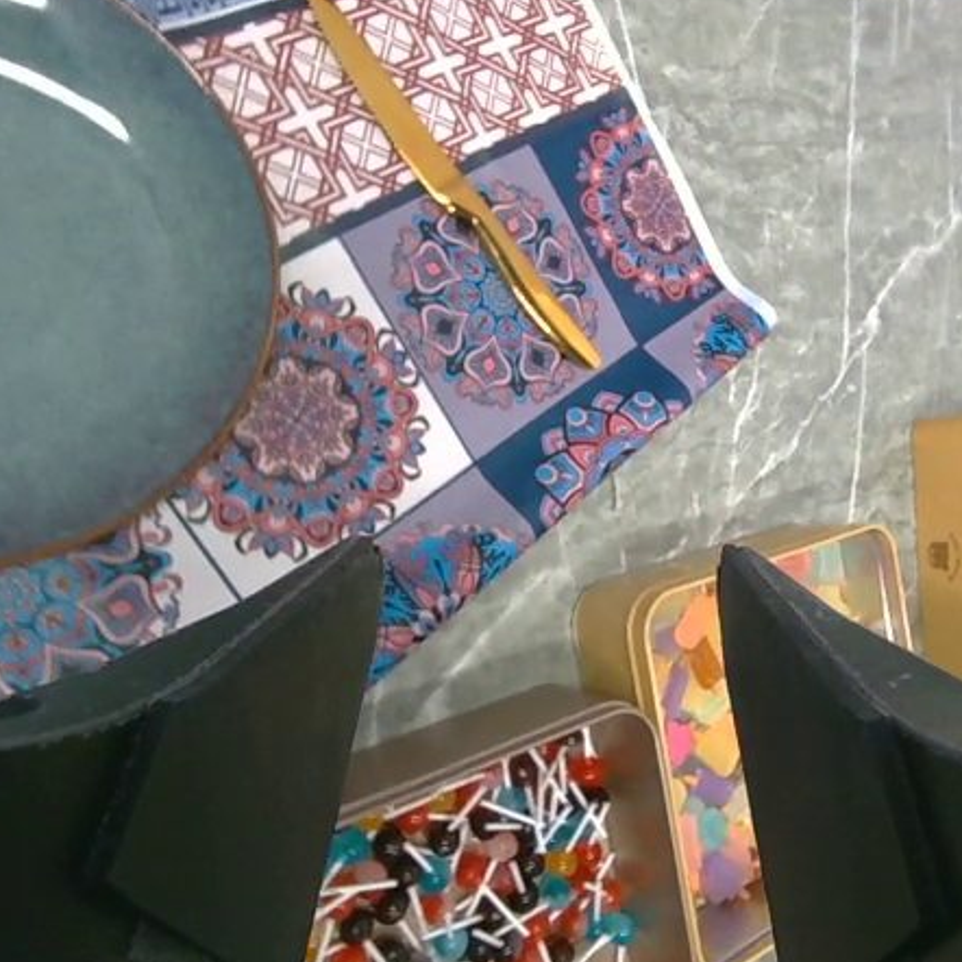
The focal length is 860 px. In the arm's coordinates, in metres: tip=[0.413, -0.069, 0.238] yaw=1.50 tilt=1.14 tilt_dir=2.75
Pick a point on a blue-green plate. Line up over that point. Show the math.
Blue-green plate: pixel (85, 247)
Where the gripper would land: (248, 574)
Error right in the picture ≈ -0.067 m
Error up in the picture ≈ 0.114 m
Picture right, in the arm's axes = (cos(yaw), sin(yaw)) = (cos(1.50), sin(1.50)) = (0.071, 0.997)
Picture up, in the arm's axes = (-sin(yaw), cos(yaw)) = (-0.997, 0.071)
Move = error right × picture right + error up × picture up = -0.067 × (0.071, 0.997) + 0.114 × (-0.997, 0.071) = (-0.118, -0.059) m
Goal = tip + move = (0.413, -0.069) + (-0.118, -0.059) = (0.295, -0.128) m
Distance to move = √((-0.118)² + (-0.059)²) = 0.132 m
Lined up already (within 0.02 m)? 0.132 ≥ 0.02, so no
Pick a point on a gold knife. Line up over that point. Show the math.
Gold knife: pixel (418, 149)
Where the gripper would land: (248, 574)
Error right in the picture ≈ 0.058 m
Error up in the picture ≈ 0.193 m
Picture right, in the arm's axes = (cos(yaw), sin(yaw)) = (cos(1.50), sin(1.50)) = (0.071, 0.997)
Picture up, in the arm's axes = (-sin(yaw), cos(yaw)) = (-0.997, 0.071)
Move = error right × picture right + error up × picture up = 0.058 × (0.071, 0.997) + 0.193 × (-0.997, 0.071) = (-0.188, 0.072) m
Goal = tip + move = (0.413, -0.069) + (-0.188, 0.072) = (0.225, 0.003) m
Distance to move = √((-0.188)² + 0.072²) = 0.201 m
Lined up already (within 0.02 m)? 0.201 ≥ 0.02, so no
